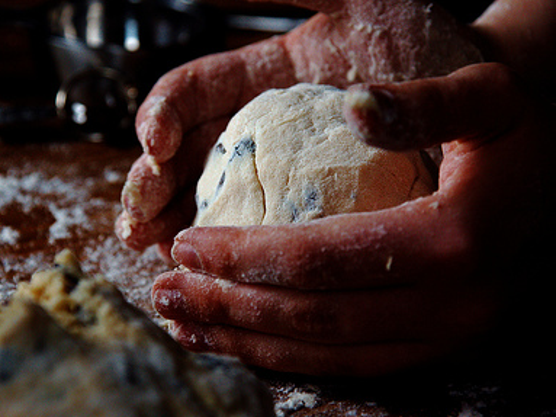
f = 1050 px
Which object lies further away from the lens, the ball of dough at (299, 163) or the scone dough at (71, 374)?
ball of dough
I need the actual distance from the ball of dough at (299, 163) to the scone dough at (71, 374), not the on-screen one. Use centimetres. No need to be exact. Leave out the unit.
11
